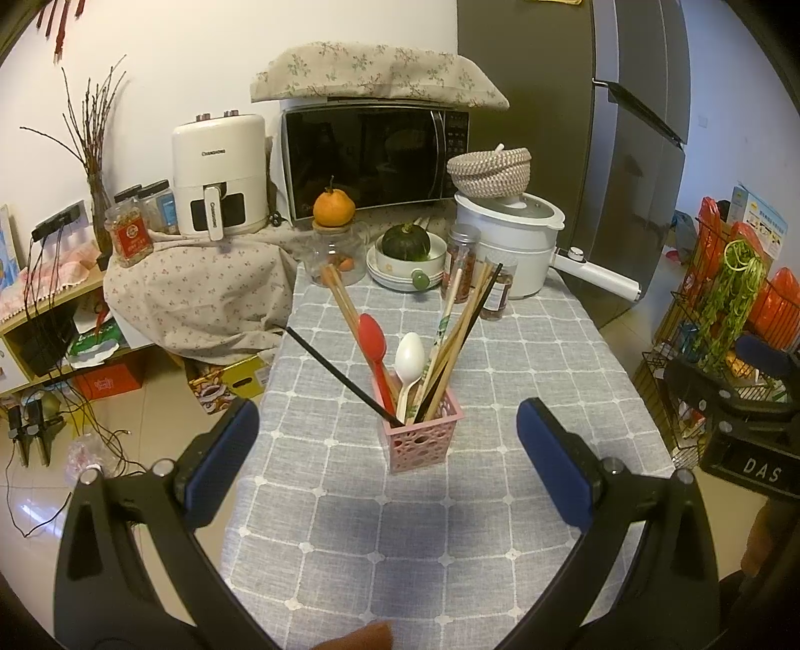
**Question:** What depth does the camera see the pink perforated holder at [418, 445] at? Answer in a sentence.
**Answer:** From where the picture was taken, the pink perforated holder at [418, 445] is about 29.2 cm away.

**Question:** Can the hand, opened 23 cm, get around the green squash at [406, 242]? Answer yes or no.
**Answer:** Yes.

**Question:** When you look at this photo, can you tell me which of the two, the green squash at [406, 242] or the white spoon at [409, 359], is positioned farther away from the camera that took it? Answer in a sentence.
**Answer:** Comparing the green squash at [406, 242] with the white spoon at [409, 359], the object at greater depth is the green squash.

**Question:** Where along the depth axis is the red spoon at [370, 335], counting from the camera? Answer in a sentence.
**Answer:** The camera sees the red spoon at [370, 335] at a depth of 27.3 cm.

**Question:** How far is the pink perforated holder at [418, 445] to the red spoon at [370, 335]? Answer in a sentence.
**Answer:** The distance from the pink perforated holder at [418, 445] to the red spoon at [370, 335] is 12.5 cm.

